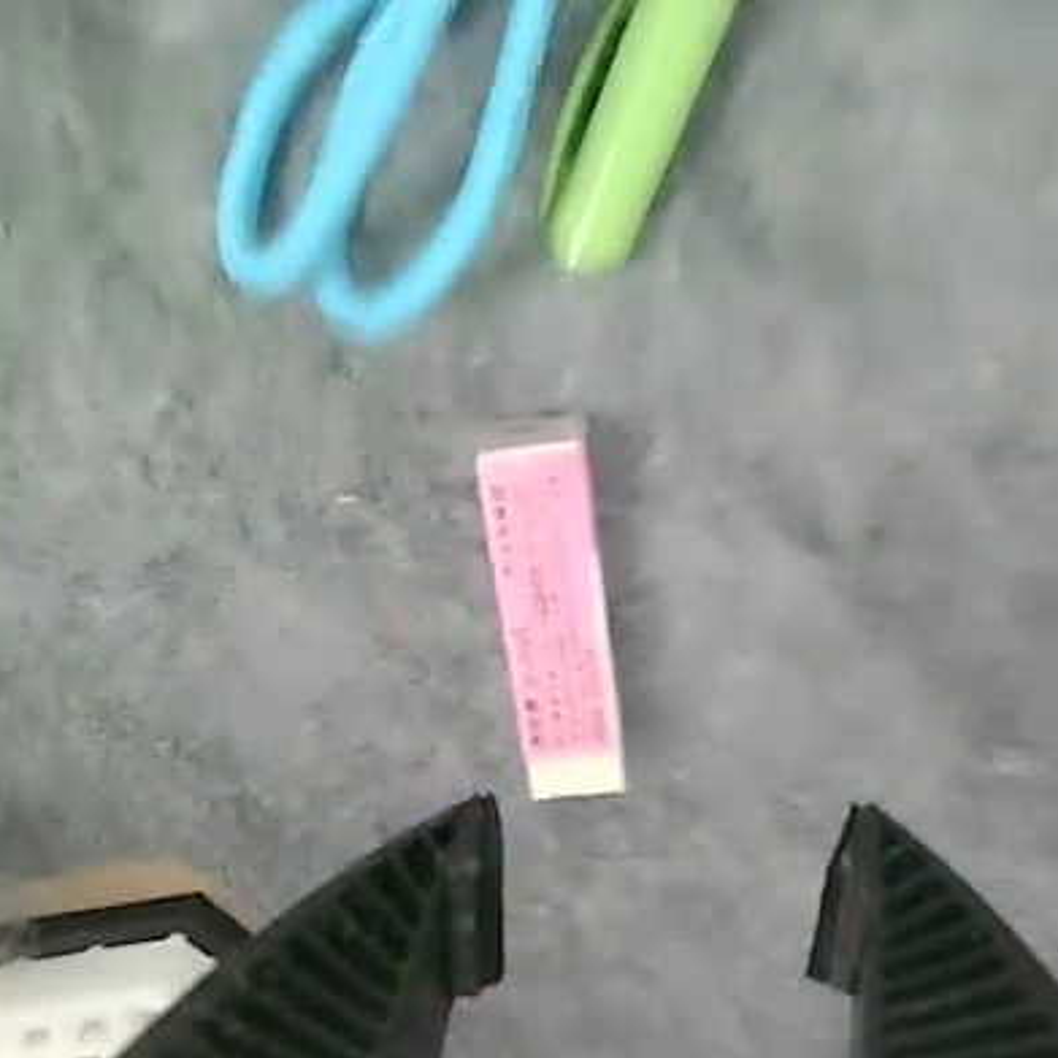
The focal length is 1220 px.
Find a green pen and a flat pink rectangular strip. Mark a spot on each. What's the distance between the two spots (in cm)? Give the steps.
Green pen: at (637, 112), depth ≈ 15.8 cm
Flat pink rectangular strip: at (550, 618), depth ≈ 18.5 cm
Offset across the image ≈ 6.6 cm
Depth offset = 18.5 − 15.8 = 2.7 cm
Distance = √(offset across the image² + depth offset²) = √(6.6² + 2.7²) = 7.1 cm
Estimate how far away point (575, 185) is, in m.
0.164
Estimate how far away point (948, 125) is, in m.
0.168
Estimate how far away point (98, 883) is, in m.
0.225
